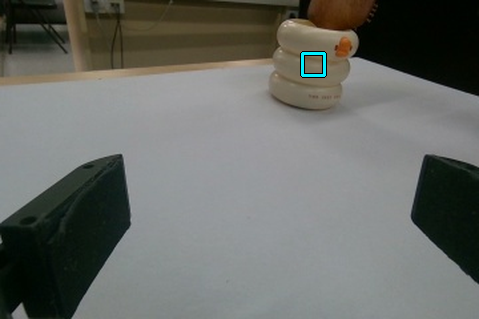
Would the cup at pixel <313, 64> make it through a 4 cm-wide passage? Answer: Nope
